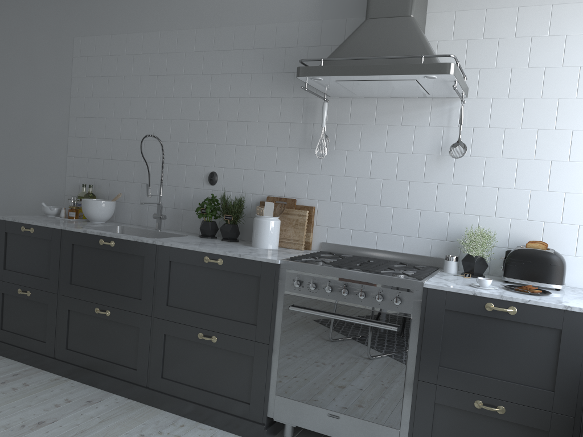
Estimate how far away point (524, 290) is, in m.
2.426
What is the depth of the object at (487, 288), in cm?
244.3
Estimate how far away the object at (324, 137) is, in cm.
317.2
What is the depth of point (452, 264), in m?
2.816
